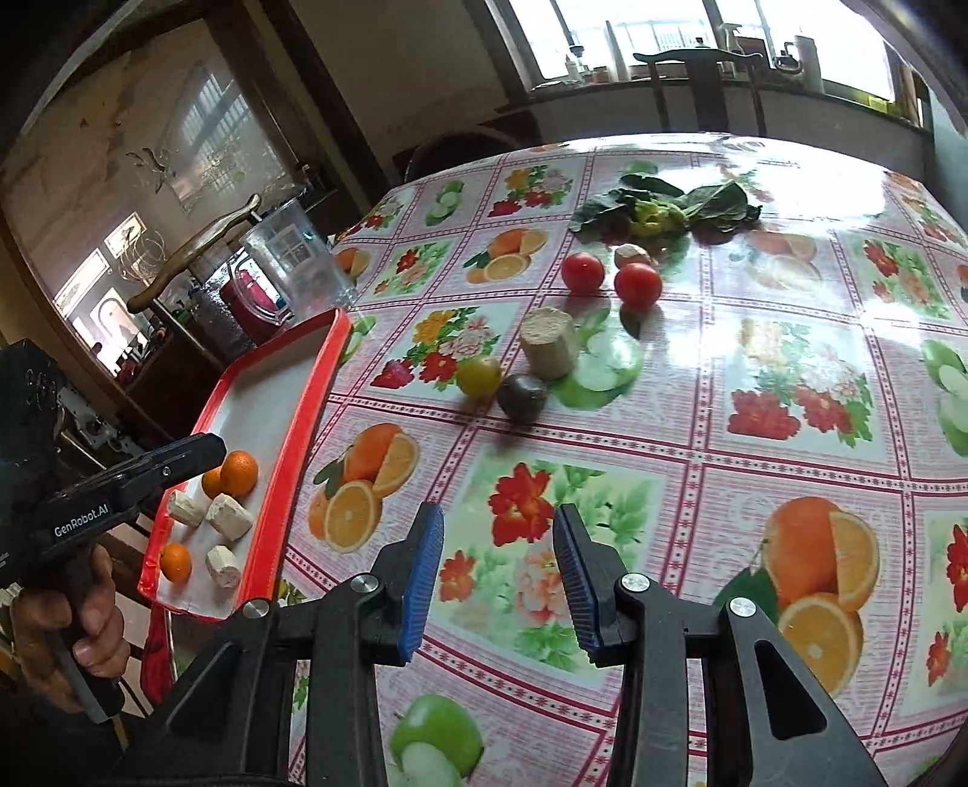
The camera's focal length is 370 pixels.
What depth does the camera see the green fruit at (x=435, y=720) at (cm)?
11.9 centimeters.

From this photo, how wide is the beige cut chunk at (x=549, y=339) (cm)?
3.2 centimeters.

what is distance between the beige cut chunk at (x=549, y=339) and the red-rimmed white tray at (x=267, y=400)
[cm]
30.2 centimeters.

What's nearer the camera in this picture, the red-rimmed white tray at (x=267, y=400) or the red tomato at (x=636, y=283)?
The red tomato.

